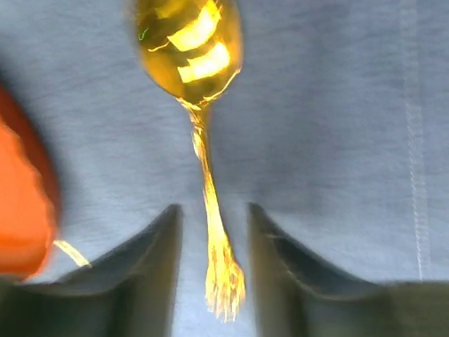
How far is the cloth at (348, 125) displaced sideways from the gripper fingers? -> right 4.7 cm
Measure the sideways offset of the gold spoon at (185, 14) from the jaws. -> left 0.7 cm
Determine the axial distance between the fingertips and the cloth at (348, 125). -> 0.6 cm
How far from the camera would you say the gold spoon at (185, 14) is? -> 10.5 cm
